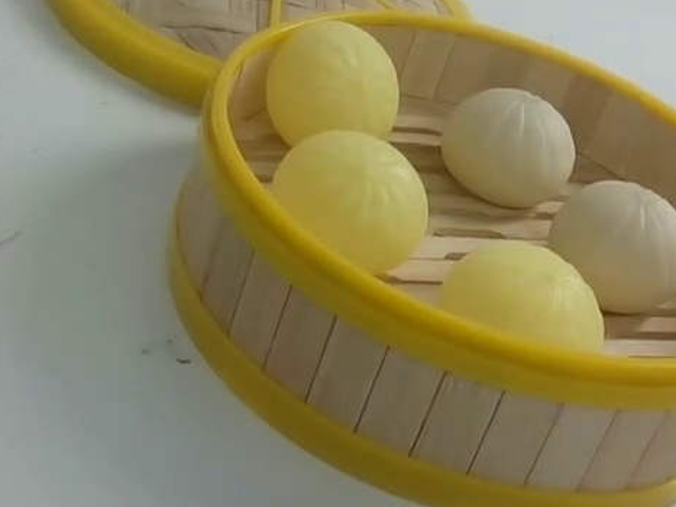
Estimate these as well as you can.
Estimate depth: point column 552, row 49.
0.551 m

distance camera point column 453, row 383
0.382 m

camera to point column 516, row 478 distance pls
0.401 m

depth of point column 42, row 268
0.448 m

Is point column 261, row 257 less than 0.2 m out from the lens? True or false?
false

